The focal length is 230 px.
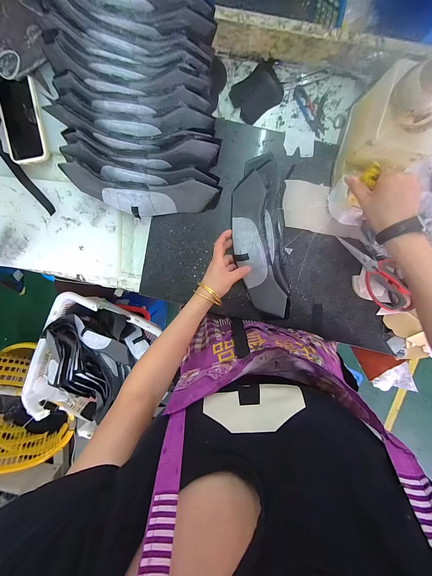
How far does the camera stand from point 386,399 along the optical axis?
1267 millimetres

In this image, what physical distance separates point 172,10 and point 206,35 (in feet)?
0.210

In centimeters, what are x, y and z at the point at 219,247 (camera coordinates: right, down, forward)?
(0.6, -7.8, 43.5)

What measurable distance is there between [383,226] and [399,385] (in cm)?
54.8

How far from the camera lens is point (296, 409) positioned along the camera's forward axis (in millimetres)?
201

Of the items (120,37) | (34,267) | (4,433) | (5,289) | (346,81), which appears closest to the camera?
(120,37)

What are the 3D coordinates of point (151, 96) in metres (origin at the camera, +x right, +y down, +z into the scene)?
(-0.116, -0.343, 0.408)

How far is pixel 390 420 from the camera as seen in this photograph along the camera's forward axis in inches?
50.09

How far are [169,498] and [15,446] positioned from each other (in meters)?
1.490

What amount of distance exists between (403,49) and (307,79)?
0.507ft

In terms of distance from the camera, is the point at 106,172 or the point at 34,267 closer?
the point at 106,172

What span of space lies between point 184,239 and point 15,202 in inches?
14.66

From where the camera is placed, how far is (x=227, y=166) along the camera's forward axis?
475 millimetres

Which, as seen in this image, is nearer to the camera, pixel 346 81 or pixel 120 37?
pixel 120 37

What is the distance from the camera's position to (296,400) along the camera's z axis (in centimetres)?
20.8

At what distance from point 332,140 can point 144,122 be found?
38.1 centimetres

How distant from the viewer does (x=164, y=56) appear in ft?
1.325

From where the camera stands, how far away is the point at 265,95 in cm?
46.0

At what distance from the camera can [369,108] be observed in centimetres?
37.8

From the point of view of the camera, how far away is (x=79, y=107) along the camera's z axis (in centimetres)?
42.1

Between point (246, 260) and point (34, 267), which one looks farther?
point (34, 267)

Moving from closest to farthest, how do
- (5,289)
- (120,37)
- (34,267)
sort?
(120,37), (34,267), (5,289)

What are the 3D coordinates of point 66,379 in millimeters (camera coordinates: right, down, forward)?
(-458, 281, 695)
